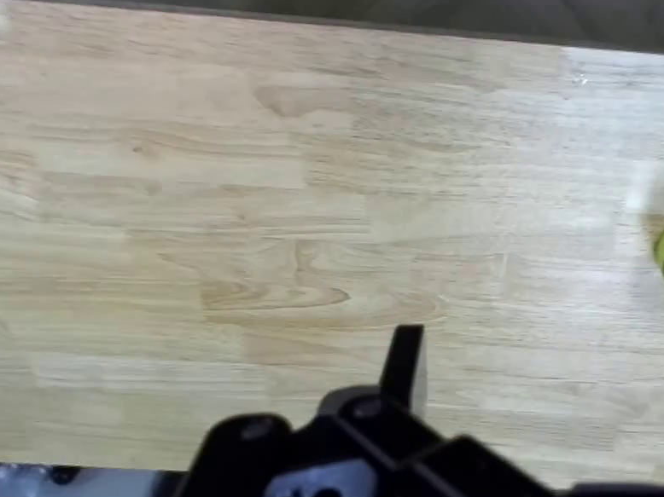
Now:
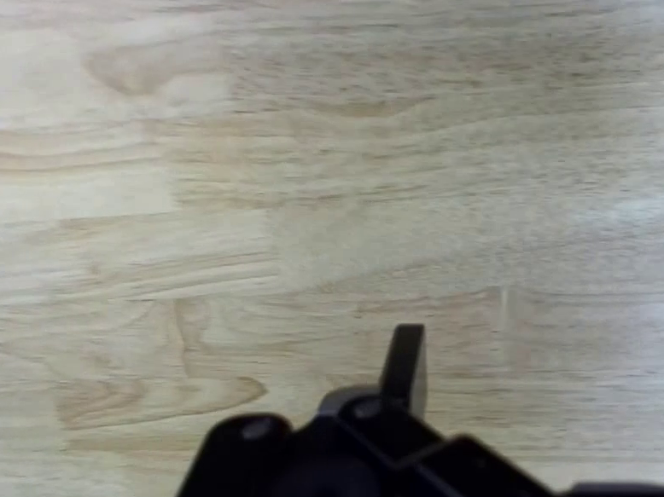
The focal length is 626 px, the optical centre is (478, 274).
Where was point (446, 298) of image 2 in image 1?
[469, 256]
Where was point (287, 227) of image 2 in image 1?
[377, 207]
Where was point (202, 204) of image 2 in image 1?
[323, 187]
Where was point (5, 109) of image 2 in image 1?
[191, 112]
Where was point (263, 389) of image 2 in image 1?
[347, 296]
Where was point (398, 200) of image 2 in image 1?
[449, 200]
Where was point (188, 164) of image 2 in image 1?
[317, 163]
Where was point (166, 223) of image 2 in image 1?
[296, 195]
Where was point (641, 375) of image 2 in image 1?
[573, 306]
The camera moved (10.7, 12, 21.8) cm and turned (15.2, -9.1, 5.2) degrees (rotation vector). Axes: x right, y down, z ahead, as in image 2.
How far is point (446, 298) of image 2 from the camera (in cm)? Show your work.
Match in image 1: (469, 256)
Lens distortion: small
Corrected for the turn = (469, 256) rotated by (-15.2, 9.1, -5.2) degrees = (577, 422)
Disparity in x = 577 − 446 = 131 px
Pixels from centre = 577 − 478 = 99 px
Depth = (focal length × move right − pixels from centre × move ahead) / disparity = (626 × 10.7 − 99 × 21.8) / 131 = (6698.2 − 2158.2) / 131 = 4540 / 131 = 34.7 cm
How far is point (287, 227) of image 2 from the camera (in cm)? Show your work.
Match in image 1: (377, 207)
Lens distortion: small
Corrected for the turn = (377, 207) rotated by (-15.2, 9.1, -5.2) degrees = (479, 379)
Disparity in x = 479 − 287 = 192 px
Pixels from centre = 479 − 478 = 1 px
Depth = (focal length × move right − pixels from centre × move ahead) / disparity = (626 × 10.7 − 1 × 21.8) / 192 = (6698.2 − 21.8) / 192 = 6676.4 / 192 = 34.8 cm
